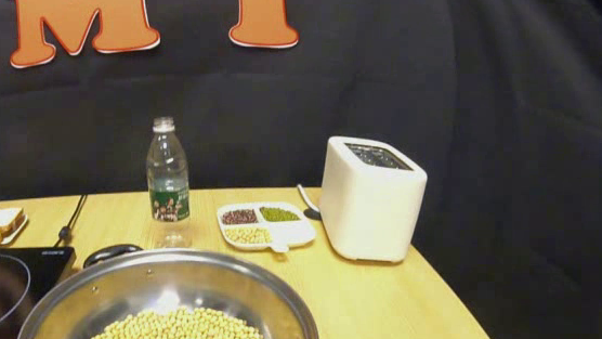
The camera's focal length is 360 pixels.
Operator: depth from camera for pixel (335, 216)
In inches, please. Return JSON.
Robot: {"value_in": 21.2}
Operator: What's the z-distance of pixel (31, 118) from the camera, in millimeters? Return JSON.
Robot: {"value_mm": 633}
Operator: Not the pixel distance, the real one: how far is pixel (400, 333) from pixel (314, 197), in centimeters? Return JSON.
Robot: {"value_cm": 43.2}
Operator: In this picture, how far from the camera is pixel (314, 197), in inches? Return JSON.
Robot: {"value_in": 29.9}
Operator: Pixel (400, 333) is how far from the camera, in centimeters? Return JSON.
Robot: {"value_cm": 36.1}
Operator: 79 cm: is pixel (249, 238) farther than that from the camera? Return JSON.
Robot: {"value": false}
